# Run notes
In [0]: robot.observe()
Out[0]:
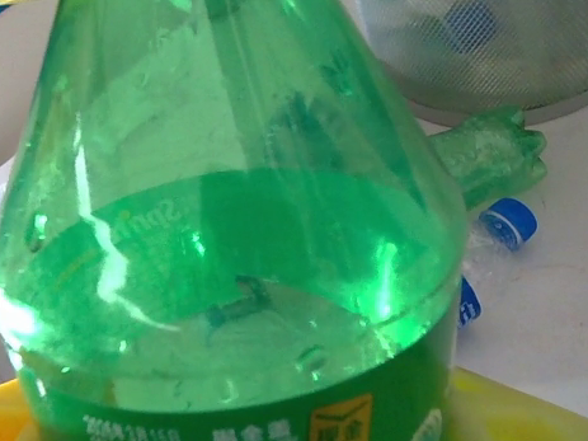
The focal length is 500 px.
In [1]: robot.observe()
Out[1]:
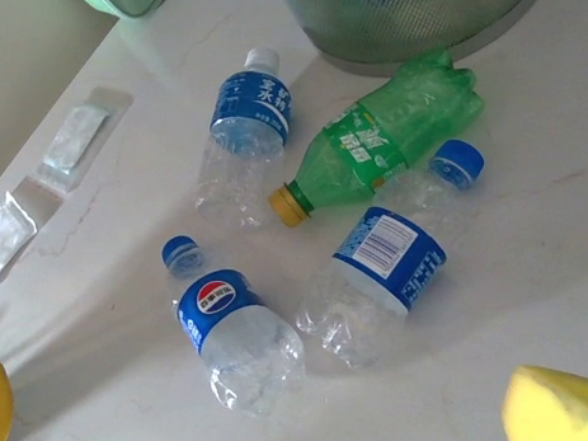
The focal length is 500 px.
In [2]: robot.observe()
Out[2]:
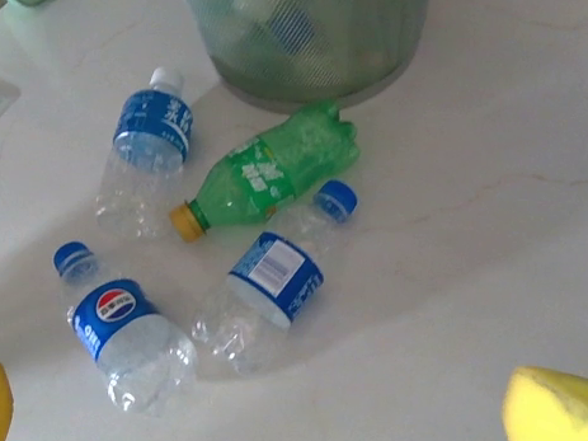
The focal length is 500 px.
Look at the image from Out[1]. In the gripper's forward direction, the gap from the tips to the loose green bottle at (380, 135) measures 24.7 centimetres.
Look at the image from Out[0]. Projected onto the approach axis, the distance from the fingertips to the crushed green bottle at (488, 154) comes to 23.8 centimetres.
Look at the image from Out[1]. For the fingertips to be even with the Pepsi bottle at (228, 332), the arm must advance 17.4 centimetres.
